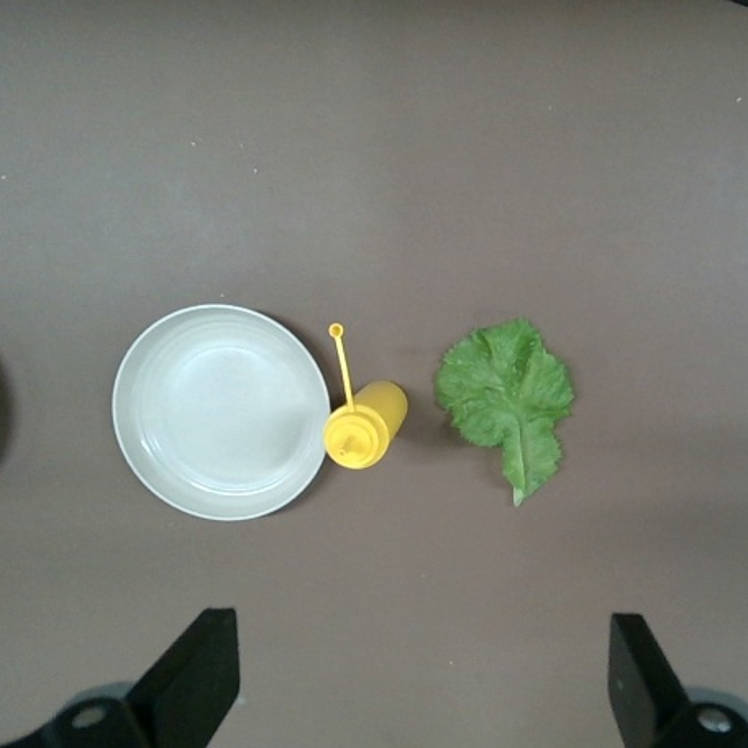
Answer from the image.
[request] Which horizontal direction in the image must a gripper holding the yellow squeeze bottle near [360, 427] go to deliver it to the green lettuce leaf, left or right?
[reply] right
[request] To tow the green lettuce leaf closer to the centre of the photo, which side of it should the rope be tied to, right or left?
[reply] left
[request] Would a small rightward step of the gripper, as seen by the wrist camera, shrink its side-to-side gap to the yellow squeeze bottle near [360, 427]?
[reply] no
